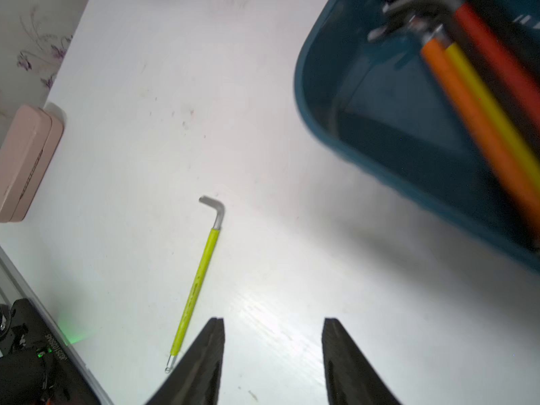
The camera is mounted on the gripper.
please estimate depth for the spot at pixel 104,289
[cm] Somewhere near 26 cm.
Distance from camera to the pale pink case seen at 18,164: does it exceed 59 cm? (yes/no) no
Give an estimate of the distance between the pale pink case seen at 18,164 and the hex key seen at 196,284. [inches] Straight line: 13 in.
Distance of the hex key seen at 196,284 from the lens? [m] Its depth is about 0.22 m.
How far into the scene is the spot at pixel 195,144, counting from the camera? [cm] The depth is 25 cm.
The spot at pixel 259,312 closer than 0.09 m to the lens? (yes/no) no
